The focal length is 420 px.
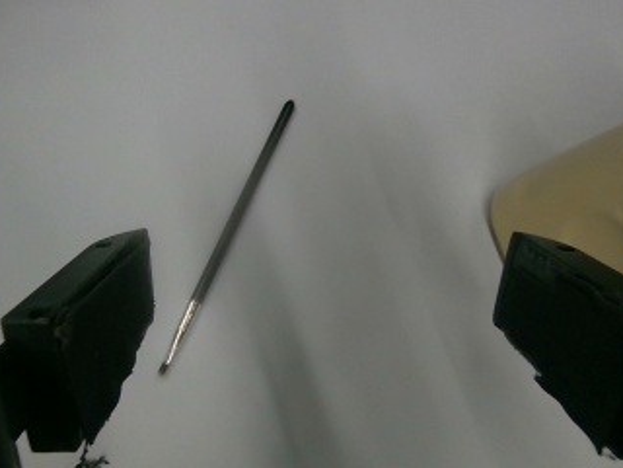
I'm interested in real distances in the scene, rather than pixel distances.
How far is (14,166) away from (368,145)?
0.177 m

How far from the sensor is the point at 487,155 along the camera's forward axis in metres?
0.242

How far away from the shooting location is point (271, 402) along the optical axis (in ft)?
0.638

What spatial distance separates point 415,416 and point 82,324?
0.182 m

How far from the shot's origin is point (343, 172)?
0.733ft

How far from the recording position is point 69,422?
0.063 metres

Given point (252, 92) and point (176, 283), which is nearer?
point (176, 283)

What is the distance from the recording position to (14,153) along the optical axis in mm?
193

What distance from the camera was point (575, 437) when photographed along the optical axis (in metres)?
0.220

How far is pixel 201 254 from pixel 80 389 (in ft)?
0.458

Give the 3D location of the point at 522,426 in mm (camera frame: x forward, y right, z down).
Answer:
(216, 104, 95)

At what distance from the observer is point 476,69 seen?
252 mm

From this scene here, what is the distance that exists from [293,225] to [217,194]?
41mm

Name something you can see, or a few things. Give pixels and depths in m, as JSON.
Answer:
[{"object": "brush", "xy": [230, 229], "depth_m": 0.204}]

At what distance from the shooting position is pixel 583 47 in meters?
0.271

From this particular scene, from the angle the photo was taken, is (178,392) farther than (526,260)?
Yes

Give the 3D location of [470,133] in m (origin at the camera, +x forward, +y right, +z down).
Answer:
(0.243, 0.088, -0.056)

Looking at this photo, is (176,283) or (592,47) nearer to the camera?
(176,283)
